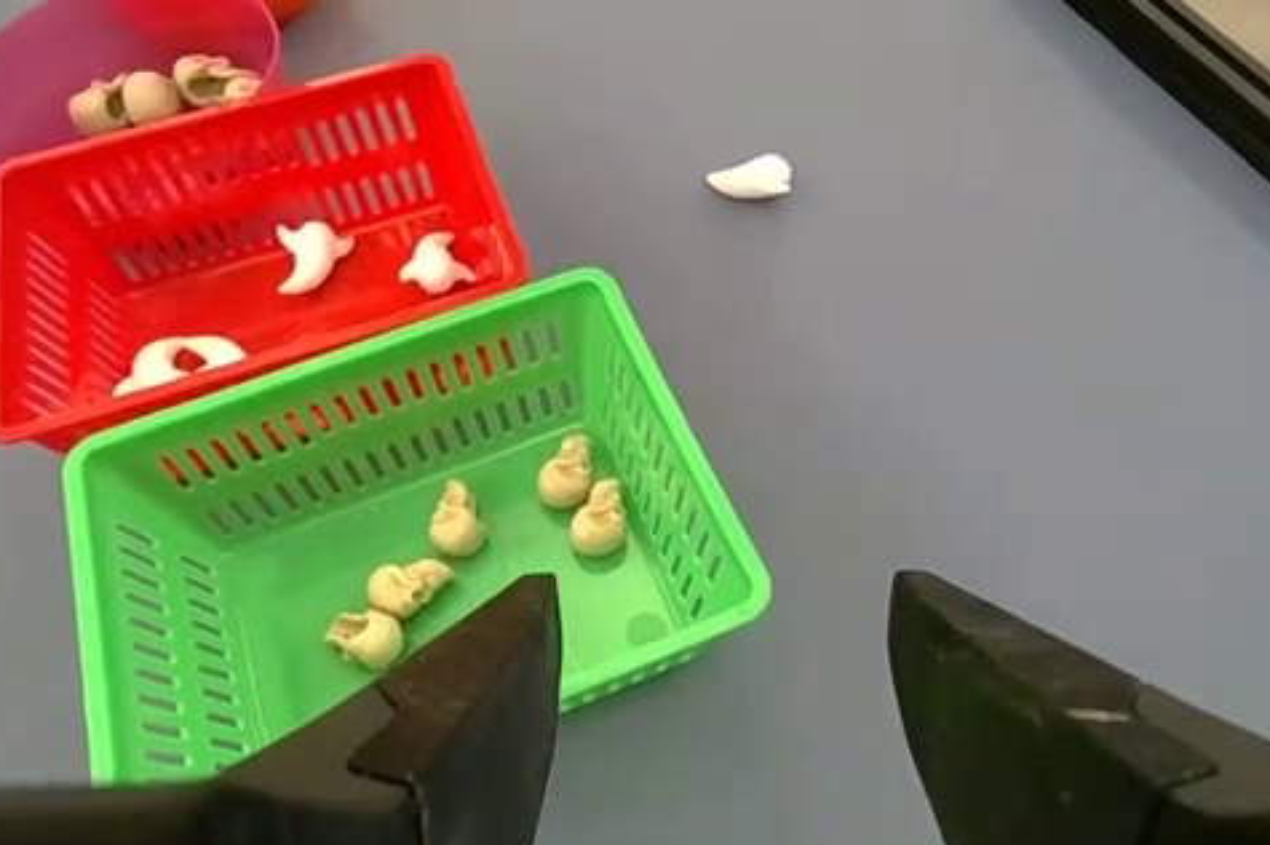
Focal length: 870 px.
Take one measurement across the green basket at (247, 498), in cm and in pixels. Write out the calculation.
Physical size ≈ 15.0 cm
Edge pixels: (80, 656), (698, 447)
Size in pixels = √((698 − 80)² + (656 − 447)²) = 652 px
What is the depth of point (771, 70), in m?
0.367
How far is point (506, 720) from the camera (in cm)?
7.7
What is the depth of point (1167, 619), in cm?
24.6
